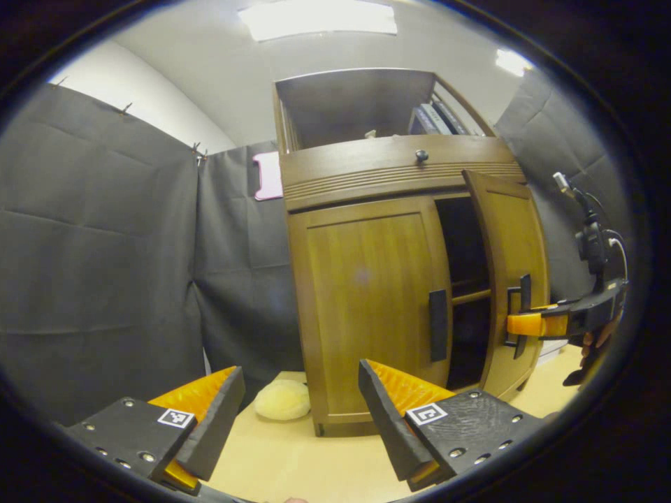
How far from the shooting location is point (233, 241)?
0.703 m

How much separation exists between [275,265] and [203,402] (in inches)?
25.95

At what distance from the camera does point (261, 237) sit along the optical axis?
71.0 centimetres

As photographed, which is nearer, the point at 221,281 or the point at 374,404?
the point at 374,404

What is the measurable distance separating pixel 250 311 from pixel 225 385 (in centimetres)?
66.3

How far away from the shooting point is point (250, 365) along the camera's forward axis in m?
0.680

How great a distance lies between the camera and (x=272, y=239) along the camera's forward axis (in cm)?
71.3

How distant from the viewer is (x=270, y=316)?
0.698 m

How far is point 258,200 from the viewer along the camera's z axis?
71.6cm

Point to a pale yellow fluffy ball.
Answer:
[282,399]

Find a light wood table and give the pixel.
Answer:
(284, 461)

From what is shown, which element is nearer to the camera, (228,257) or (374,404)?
(374,404)

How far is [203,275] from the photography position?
0.683m

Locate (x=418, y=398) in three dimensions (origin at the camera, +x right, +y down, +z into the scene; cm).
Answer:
(4.3, 7.6, 7.9)

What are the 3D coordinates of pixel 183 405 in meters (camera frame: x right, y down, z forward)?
(-0.061, 0.077, 0.057)

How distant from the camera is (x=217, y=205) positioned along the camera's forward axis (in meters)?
0.708

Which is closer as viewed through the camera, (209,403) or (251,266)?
(209,403)

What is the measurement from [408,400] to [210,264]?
2.529 feet

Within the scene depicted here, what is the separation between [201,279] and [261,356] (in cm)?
38.5

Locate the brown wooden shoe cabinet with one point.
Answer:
(368, 167)
